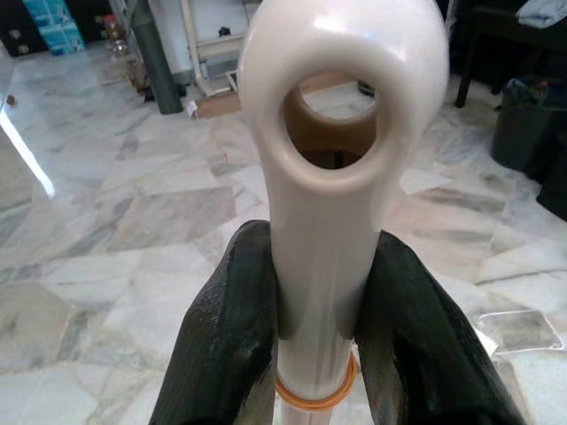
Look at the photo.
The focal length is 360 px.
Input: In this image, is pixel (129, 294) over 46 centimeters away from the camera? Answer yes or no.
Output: Yes
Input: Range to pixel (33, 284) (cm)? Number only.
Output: 110.5
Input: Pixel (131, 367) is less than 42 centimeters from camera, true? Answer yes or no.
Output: No
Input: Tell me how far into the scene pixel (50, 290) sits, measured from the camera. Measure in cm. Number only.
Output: 107.8
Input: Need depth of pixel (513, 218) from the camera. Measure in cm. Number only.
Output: 117.5
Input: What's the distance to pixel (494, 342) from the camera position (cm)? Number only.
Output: 86.7
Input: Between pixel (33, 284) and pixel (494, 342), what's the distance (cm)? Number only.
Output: 131.0
